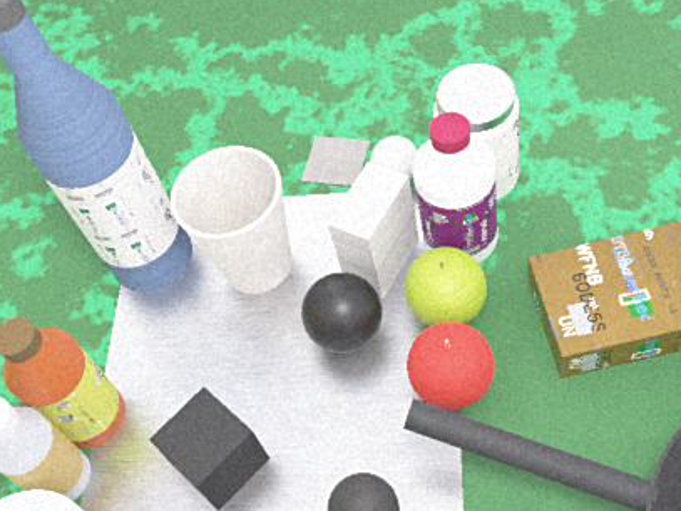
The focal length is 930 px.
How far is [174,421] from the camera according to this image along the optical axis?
68.2 centimetres

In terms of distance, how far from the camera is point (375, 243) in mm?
714

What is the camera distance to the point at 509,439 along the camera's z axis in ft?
2.05

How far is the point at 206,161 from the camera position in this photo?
2.471ft

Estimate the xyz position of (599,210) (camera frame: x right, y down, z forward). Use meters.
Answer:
(0.219, -0.038, 0.786)

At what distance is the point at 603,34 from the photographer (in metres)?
0.89

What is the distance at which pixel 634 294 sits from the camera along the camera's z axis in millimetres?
695

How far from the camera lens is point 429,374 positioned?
0.67 meters

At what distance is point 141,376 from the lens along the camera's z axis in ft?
2.53

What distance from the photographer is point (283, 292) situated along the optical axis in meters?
0.79
